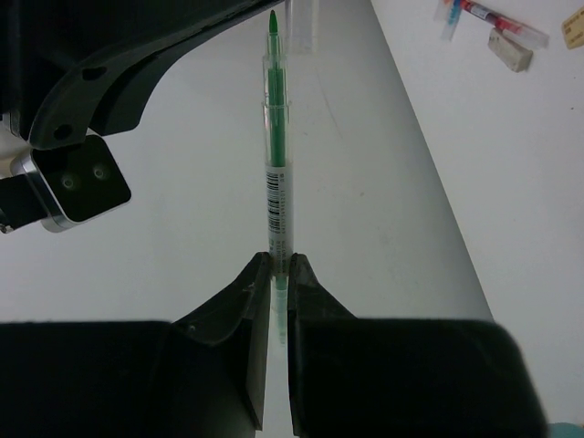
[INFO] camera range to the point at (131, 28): 112 mm.
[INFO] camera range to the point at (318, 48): 813 mm.
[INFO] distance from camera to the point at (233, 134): 789 mm.
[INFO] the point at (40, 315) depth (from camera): 763 mm.
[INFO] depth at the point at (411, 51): 604 mm.
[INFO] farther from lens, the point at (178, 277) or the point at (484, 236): The point at (178, 277).
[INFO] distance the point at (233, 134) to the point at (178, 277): 331 mm.
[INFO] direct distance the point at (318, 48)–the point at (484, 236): 553 mm.
